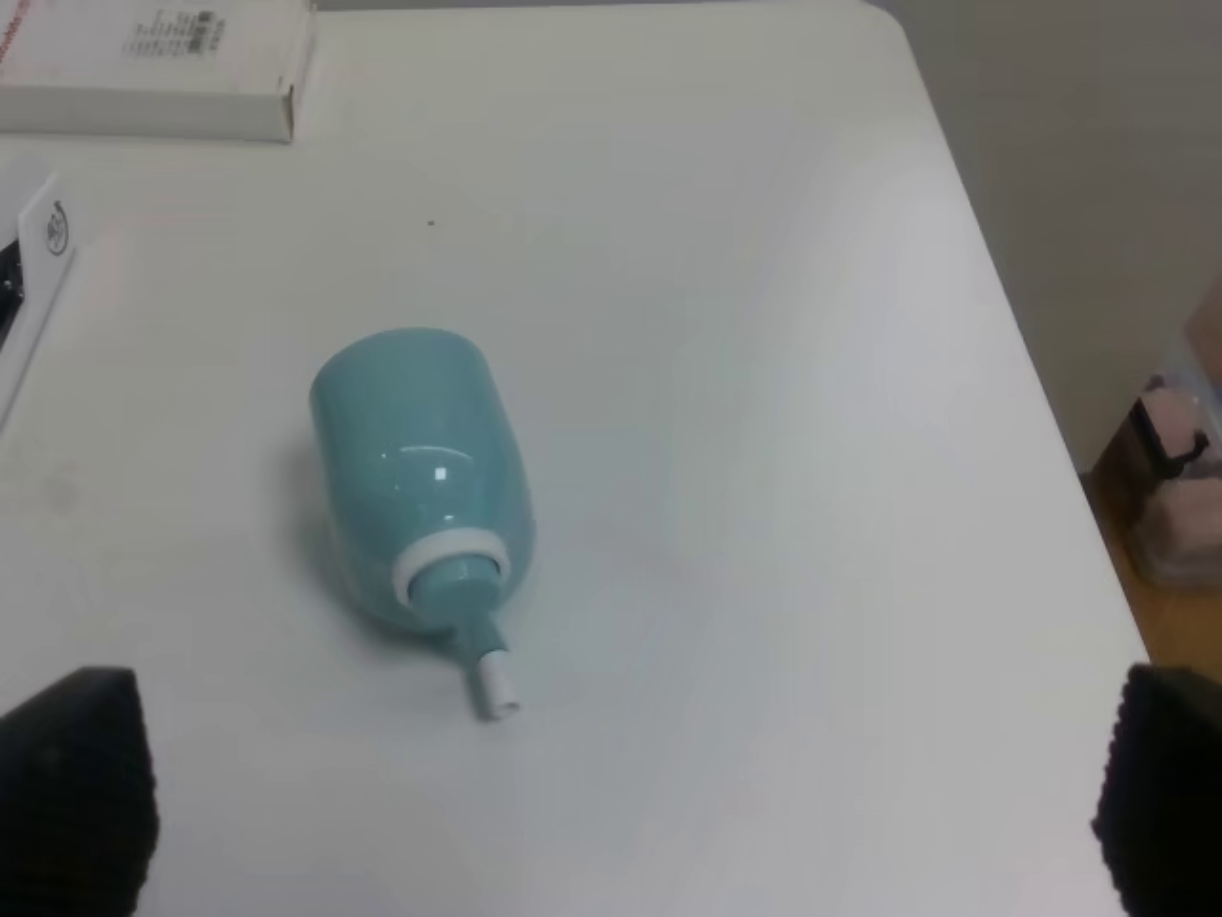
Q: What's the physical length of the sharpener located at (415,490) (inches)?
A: 4.5 inches.
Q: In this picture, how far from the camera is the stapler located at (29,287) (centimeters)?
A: 46.8 centimeters.
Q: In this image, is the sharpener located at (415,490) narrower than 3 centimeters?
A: Nope.
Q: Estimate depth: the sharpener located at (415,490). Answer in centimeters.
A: 34.2 centimeters.
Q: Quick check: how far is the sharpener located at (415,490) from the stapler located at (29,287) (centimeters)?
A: 23.0 centimeters.
